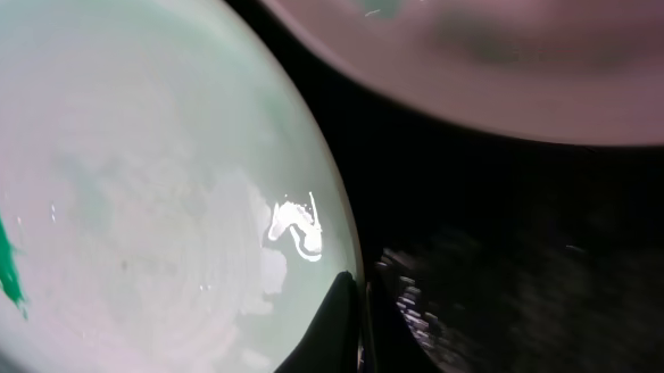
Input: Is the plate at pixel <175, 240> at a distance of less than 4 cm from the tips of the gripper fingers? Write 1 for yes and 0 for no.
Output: 0
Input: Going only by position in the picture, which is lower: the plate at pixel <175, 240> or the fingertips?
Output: the fingertips
